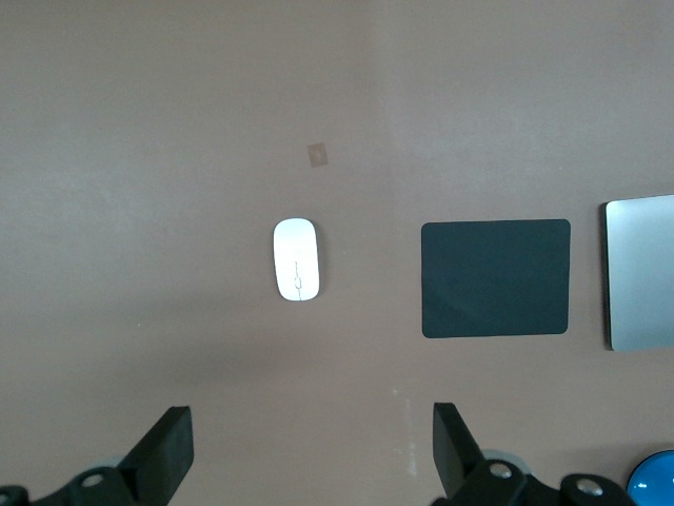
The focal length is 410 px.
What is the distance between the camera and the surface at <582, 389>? approximately 579 mm
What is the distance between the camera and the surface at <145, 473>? approximately 116 mm
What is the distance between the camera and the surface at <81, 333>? approximately 575 mm
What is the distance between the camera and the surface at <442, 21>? approximately 524 mm
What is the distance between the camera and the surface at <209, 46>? approximately 529 mm
